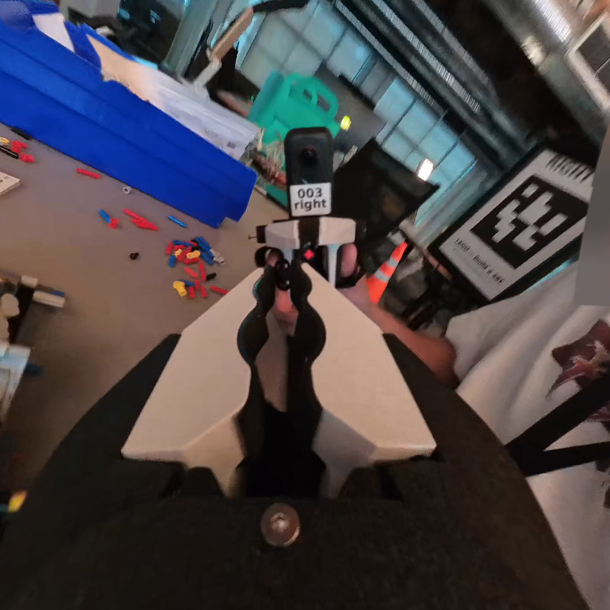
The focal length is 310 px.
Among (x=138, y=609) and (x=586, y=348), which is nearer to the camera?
(x=138, y=609)

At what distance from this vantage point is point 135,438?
0.064m

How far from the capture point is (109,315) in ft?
0.742

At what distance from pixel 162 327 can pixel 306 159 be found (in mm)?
199

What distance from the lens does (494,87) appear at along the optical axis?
460.7 cm

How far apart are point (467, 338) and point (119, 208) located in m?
0.472

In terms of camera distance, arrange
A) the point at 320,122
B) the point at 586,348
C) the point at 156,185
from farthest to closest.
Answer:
the point at 320,122 → the point at 156,185 → the point at 586,348

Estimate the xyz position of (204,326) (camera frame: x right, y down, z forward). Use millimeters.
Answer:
(-32, 7, 97)

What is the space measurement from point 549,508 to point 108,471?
0.992 ft

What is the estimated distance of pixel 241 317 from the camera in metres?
0.102

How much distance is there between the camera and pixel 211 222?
44.5 cm

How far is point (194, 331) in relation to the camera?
0.313 feet

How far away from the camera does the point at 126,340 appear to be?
0.720ft

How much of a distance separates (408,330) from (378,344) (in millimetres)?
364

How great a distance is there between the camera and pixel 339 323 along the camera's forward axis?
102 mm

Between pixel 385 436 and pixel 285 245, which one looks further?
pixel 285 245

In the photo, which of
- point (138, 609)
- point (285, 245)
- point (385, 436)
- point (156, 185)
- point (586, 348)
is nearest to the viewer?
point (138, 609)

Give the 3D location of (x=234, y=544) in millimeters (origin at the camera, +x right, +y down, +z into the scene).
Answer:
(-11, 36, 47)

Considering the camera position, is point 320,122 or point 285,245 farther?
point 320,122

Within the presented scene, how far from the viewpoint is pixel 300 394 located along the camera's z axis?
281mm

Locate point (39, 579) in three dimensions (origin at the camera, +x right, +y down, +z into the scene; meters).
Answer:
(-0.037, 0.039, 0.042)

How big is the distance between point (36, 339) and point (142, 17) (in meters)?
6.856

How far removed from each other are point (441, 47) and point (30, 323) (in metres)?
6.066
